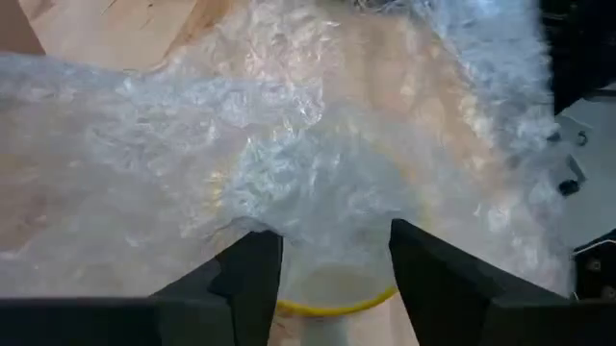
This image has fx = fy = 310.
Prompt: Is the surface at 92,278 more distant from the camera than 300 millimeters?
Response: No.

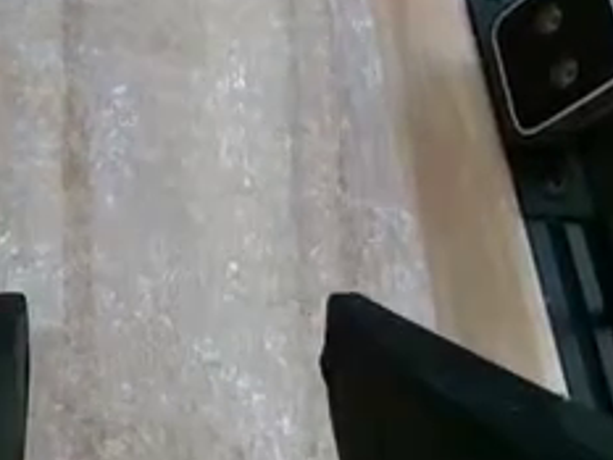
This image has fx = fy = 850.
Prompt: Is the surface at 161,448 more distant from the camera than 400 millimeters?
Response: No.

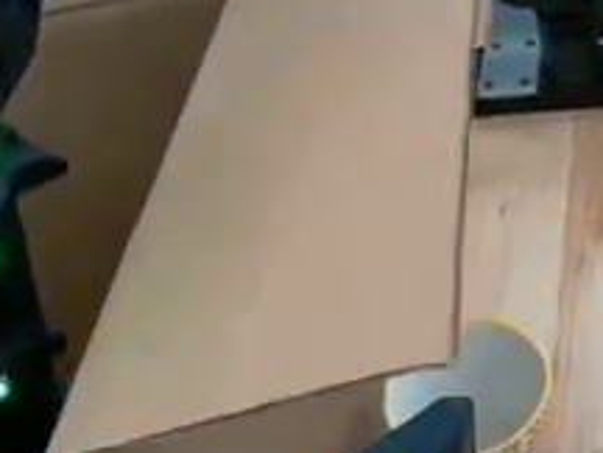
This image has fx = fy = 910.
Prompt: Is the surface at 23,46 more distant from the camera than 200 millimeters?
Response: Yes.

